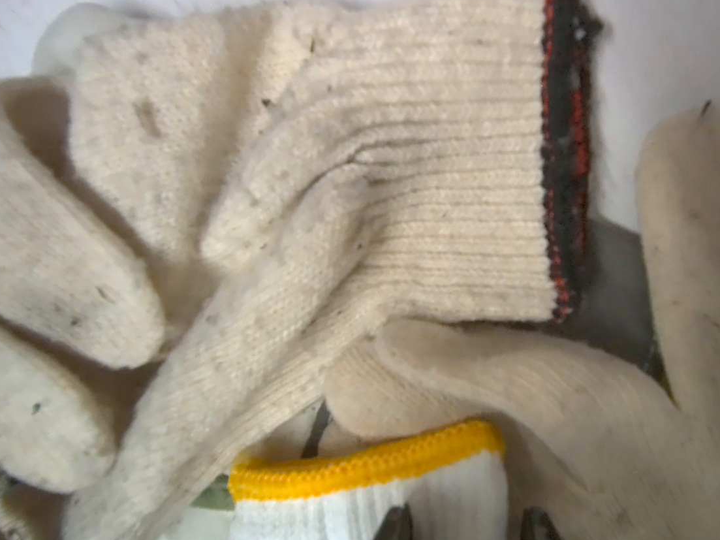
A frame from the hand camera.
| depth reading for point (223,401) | 101 mm |
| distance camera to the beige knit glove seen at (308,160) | 91 mm |
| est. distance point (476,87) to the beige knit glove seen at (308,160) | 37 mm |
